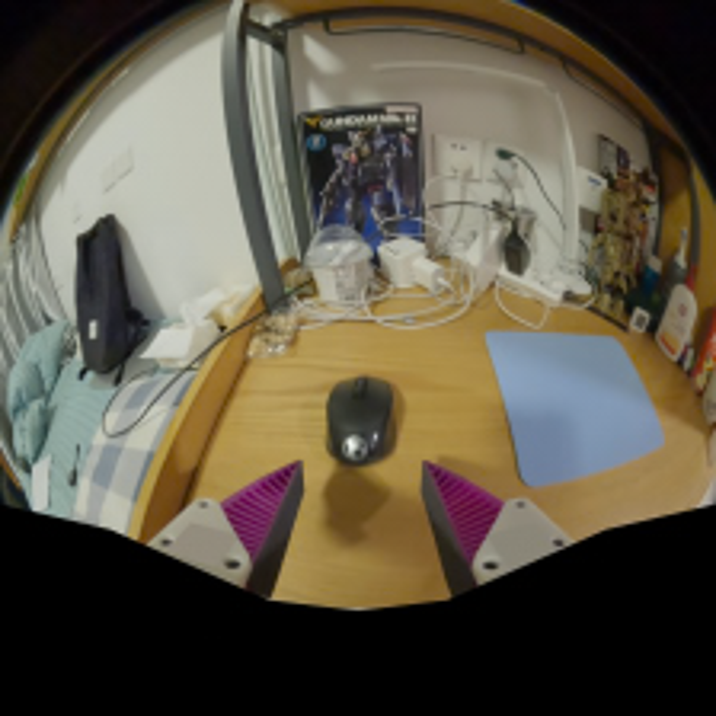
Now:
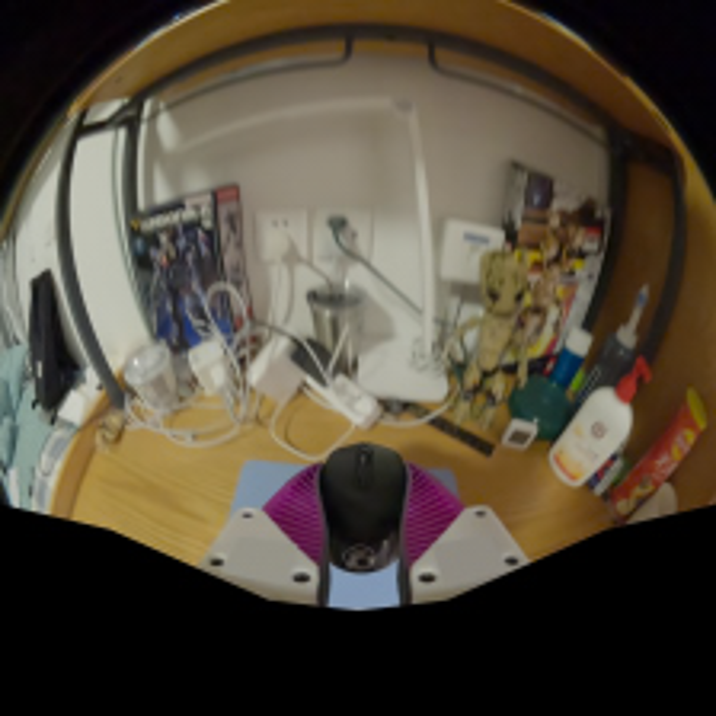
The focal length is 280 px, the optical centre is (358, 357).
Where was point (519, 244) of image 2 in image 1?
[618, 189]
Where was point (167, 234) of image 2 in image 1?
[361, 133]
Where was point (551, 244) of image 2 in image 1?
[632, 192]
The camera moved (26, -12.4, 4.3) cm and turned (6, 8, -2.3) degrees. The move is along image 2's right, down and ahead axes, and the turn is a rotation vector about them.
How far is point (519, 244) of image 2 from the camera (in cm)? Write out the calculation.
In image 1: (618, 189)
Lens distortion: too large to triangulate
Depth by eye ≈ 32.2 cm
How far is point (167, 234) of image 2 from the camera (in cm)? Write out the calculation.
In image 1: (361, 133)
Lens distortion: too large to triangulate
Depth by eye ≈ 32.0 cm
